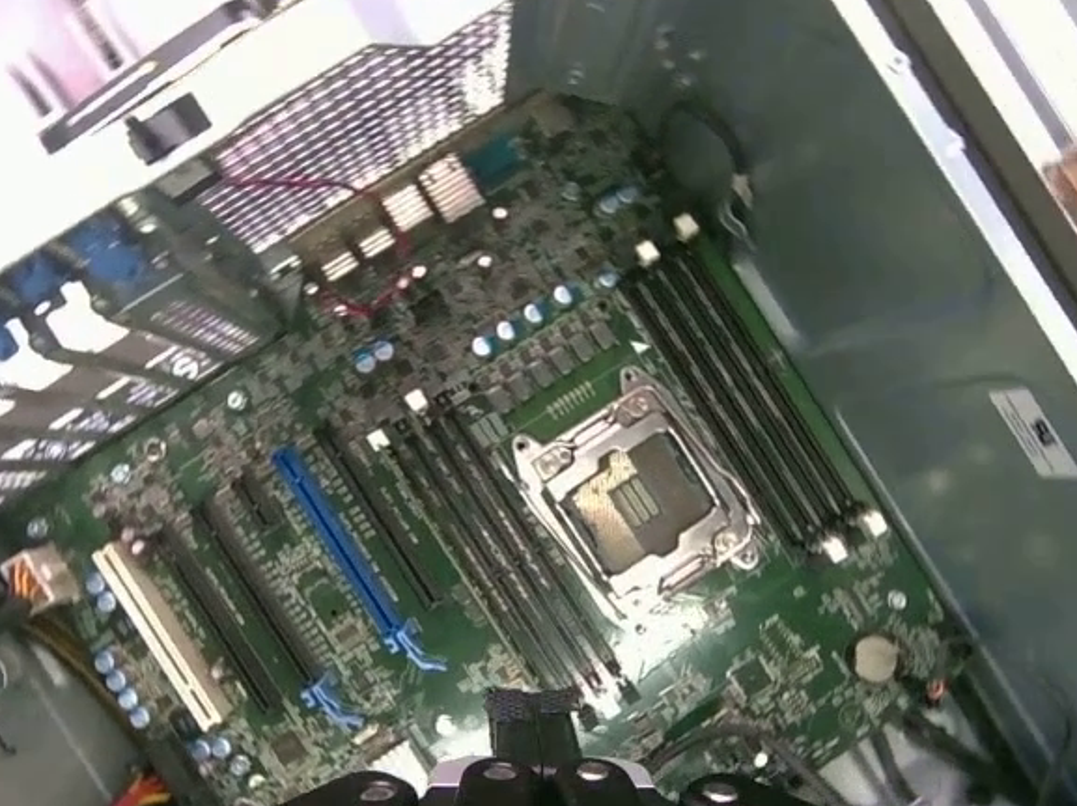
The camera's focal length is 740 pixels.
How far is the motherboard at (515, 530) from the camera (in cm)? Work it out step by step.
Real size: about 31.3 cm
Endpoints: (155, 762), (785, 358)
Apparent size = sqrt((785 - 155)^2 + (762 - 358)^2) = 748 px
Distance = focal length * real size / apparent size = 740 * 31.3 / 748 = 31.0 cm
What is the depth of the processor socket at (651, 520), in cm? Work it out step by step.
Real size: about 8.2 cm
Endpoints: (588, 419), (689, 582)
Apparent size = sqrt((689 - 588)^2 + (582 - 419)^2) = 192 px
Distance = focal length * real size / apparent size = 740 * 8.2 / 192 = 31.6 cm
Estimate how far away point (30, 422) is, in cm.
24.5
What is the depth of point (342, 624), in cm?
31.4
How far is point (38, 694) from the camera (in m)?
0.28
